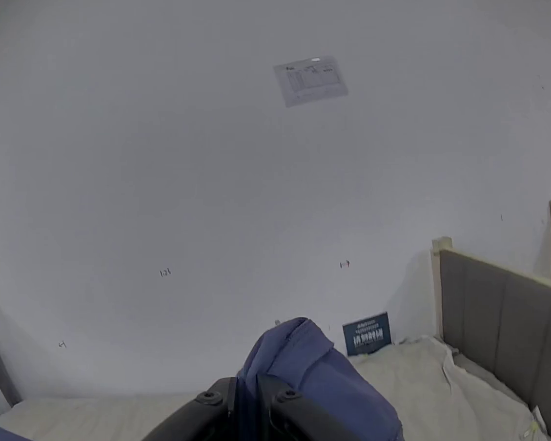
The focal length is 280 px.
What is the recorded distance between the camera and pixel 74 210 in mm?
884

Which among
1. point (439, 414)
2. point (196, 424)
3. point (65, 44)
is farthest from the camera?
point (65, 44)

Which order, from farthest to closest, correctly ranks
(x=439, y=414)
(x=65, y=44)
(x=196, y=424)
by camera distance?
(x=65, y=44)
(x=439, y=414)
(x=196, y=424)

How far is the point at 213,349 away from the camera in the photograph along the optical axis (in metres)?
0.917

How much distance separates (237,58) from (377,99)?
502 mm

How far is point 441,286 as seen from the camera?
82.1cm

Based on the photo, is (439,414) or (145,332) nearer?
(439,414)

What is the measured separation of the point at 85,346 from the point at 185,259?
63.3 cm

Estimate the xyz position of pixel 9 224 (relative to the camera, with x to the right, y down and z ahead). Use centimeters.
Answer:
(-120.6, -3.3, 87.5)

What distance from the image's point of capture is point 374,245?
0.921m

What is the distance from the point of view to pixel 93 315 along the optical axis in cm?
90.2

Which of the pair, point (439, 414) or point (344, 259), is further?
point (344, 259)

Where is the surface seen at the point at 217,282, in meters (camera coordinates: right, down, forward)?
(-0.197, 0.208, 0.911)

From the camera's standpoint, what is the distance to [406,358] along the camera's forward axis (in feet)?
2.501

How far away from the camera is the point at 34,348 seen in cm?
90.2

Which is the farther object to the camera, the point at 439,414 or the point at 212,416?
the point at 439,414

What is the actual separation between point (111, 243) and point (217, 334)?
0.516m

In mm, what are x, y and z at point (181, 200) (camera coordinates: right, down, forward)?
(-312, -72, 897)

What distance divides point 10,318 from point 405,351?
5.834 feet

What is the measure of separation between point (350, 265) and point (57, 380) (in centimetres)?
145.4

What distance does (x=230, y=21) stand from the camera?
0.873m

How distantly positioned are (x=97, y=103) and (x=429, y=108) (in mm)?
1246

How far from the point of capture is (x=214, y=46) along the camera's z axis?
87.6 cm
